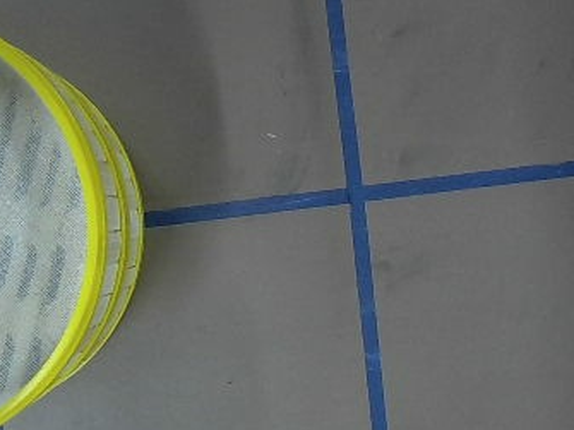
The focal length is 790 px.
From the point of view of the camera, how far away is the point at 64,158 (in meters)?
0.405

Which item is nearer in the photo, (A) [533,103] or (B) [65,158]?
(B) [65,158]

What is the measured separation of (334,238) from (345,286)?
1.23 inches

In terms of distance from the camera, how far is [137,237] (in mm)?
465

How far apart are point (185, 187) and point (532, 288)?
22.8cm

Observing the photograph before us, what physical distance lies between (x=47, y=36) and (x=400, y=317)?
0.279 m

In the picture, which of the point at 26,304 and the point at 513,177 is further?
the point at 513,177

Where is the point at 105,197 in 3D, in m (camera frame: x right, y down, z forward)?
(-0.088, -0.008, 0.383)

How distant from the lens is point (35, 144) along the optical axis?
405 millimetres

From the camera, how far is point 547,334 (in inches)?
19.81

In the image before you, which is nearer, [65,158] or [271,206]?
[65,158]

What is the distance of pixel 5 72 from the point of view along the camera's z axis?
1.326ft

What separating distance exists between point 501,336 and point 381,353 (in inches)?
3.05

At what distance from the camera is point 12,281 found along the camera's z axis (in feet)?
1.340

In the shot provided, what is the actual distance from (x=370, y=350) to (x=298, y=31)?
204 millimetres

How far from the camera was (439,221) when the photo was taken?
50.0 centimetres

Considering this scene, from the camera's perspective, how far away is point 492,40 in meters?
0.497

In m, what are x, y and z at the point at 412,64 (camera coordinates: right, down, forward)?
(0.077, -0.093, 0.496)

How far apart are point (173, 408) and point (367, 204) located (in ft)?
0.586

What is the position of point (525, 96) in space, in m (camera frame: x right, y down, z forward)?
(0.148, -0.073, 0.499)

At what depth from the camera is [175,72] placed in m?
0.493
